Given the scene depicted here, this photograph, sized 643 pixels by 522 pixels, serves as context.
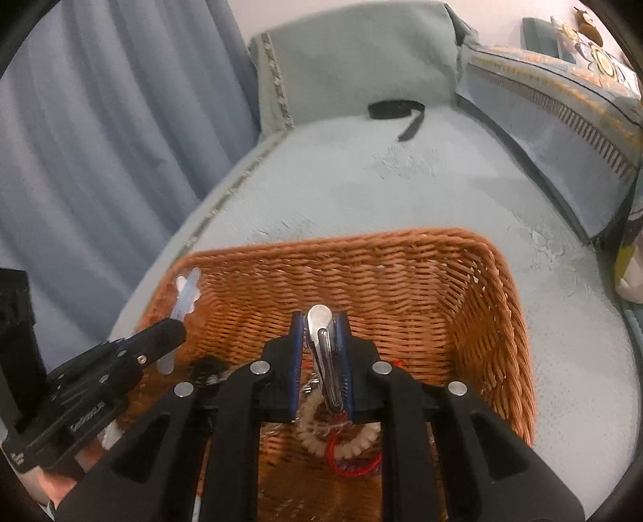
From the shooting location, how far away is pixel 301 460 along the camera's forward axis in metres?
0.12

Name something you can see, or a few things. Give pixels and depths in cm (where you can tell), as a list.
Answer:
- silver metal clip [321,341]: 11.4 cm
- red cord [354,465]
- cream beaded bracelet [345,444]

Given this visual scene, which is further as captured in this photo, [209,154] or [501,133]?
[209,154]

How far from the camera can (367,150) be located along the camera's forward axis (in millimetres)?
462

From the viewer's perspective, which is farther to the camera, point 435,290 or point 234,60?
point 234,60

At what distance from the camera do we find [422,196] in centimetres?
30.3

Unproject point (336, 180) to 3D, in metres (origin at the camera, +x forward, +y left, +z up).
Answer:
(0.397, -0.026, 0.134)

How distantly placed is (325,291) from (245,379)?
0.423ft

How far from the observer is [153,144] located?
0.47m

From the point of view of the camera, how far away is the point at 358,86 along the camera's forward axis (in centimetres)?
69.4

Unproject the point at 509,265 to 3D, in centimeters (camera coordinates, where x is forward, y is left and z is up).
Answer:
(19.4, -18.7, -0.5)

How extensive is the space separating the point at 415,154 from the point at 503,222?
0.22 meters

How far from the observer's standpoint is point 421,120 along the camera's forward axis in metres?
0.54

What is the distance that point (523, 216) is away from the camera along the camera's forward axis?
0.761 ft

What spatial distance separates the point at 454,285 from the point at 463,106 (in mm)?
753

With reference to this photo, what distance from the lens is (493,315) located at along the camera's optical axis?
113 millimetres

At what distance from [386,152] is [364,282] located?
349 millimetres

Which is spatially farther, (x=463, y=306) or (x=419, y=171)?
(x=419, y=171)
